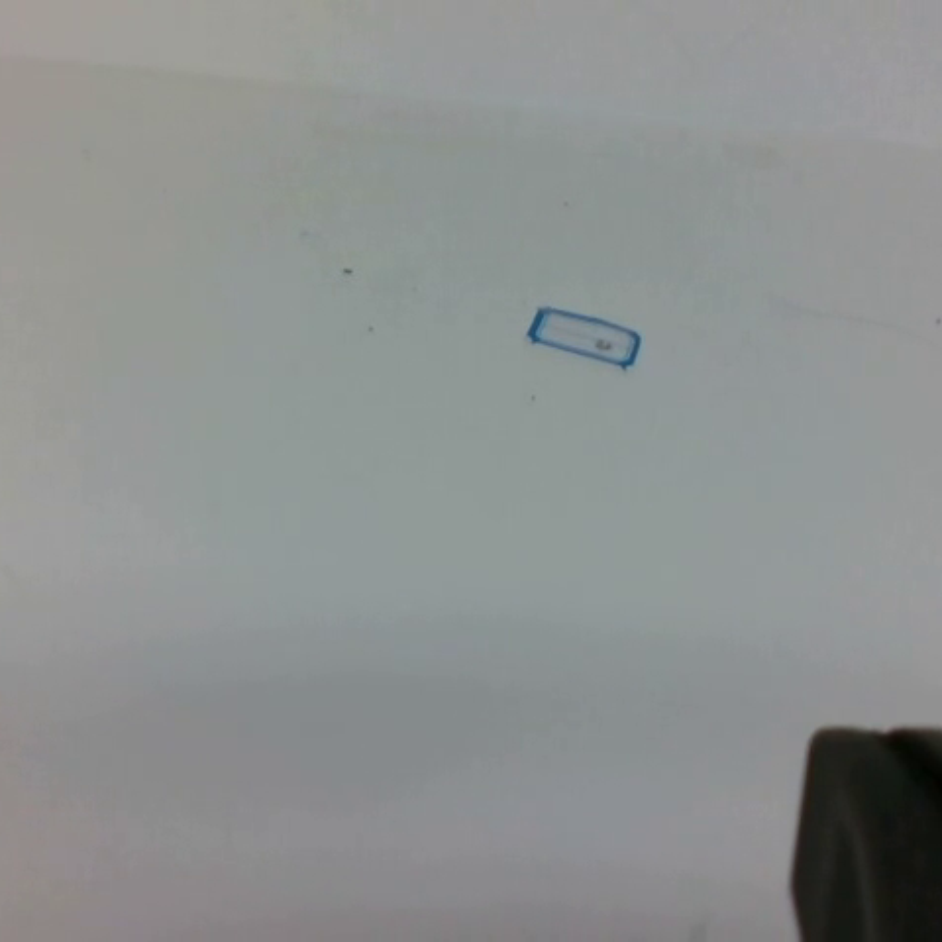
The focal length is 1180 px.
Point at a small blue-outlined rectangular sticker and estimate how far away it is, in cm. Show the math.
Position in the image: (579, 334)
Opposite edges: (534, 321), (637, 351)
Apparent size = sqrt((637 - 534)^2 + (351 - 321)^2) = 107 px
Actual size: about 3.8 cm
Depth = focal length * actual size / apparent size = 1180 * 3.8 / 107 = 41.9 cm
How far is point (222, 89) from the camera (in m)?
0.517
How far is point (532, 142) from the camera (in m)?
0.520
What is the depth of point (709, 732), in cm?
30.3
